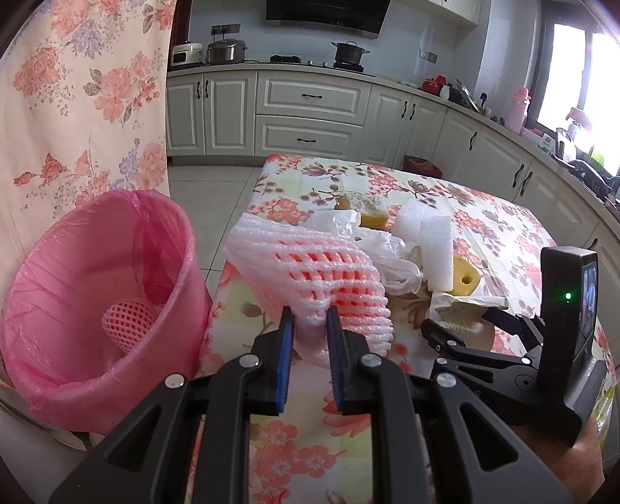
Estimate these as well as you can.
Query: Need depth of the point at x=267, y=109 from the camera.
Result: ~141.0 centimetres
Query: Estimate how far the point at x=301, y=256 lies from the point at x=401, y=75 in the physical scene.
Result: ~223.3 centimetres
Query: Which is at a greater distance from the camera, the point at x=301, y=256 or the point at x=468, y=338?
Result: the point at x=468, y=338
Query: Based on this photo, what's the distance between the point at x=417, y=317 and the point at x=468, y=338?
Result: ~6.2 centimetres
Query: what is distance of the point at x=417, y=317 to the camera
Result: ~23.7 centimetres
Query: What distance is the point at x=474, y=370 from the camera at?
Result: ~11.5 centimetres
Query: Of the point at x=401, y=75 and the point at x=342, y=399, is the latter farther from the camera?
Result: no
